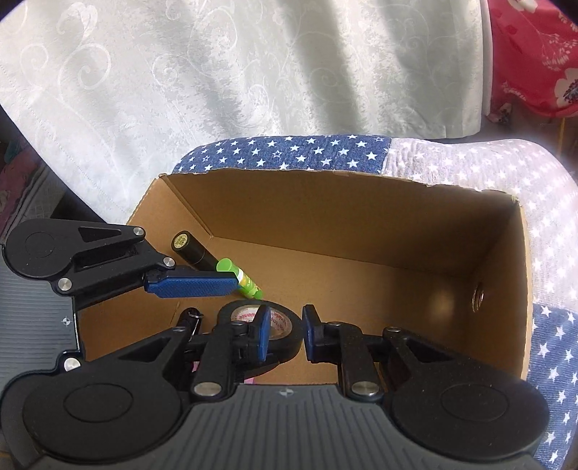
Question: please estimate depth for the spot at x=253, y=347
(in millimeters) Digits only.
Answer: 92

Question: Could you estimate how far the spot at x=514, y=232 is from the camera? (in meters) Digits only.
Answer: 0.115

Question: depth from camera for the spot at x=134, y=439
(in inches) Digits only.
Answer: 1.4

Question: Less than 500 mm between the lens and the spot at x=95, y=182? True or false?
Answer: true

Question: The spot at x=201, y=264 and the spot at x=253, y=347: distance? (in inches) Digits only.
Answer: 6.7

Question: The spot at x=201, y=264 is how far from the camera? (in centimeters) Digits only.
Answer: 24.6

